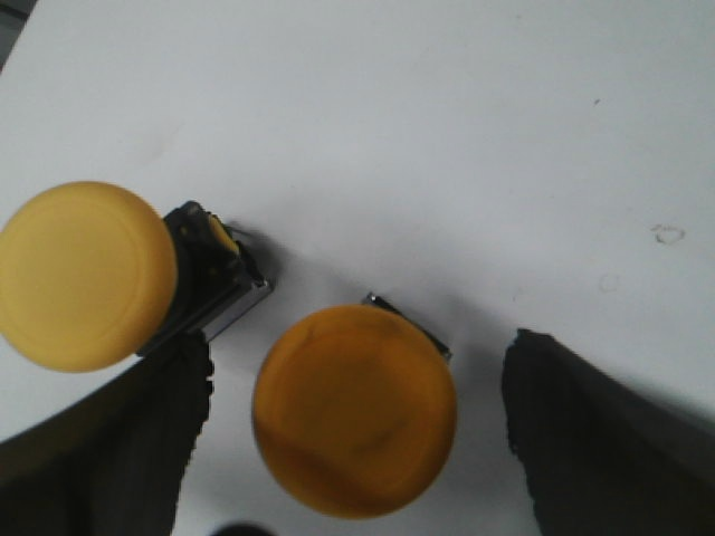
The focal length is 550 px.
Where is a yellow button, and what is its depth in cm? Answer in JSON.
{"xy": [87, 257], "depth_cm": 10.9}
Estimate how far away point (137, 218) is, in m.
0.109
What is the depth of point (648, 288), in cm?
17.0
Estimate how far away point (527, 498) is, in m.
0.166
